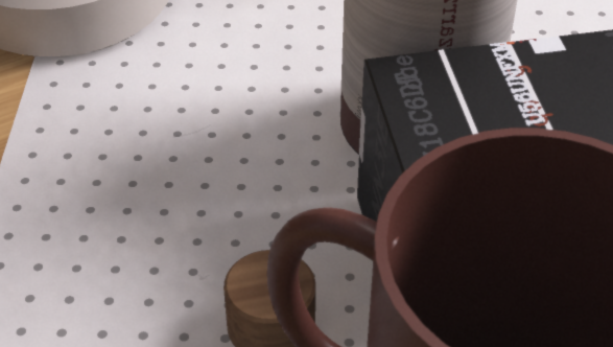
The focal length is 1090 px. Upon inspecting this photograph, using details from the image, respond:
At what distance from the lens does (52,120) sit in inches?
18.65

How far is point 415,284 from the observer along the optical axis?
1.107ft

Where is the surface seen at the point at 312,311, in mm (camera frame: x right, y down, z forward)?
(2, 49, 383)

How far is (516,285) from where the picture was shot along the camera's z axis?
354 millimetres

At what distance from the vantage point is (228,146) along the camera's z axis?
463mm

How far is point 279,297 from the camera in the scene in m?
0.337

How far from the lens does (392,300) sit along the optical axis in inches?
10.48

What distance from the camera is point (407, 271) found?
327mm

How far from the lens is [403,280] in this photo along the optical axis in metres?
0.328

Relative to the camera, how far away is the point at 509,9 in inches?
15.78

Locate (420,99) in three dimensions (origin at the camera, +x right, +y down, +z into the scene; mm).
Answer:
(39, -25, 373)

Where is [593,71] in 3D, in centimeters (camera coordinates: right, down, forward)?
(10.1, -3.6, 38.3)
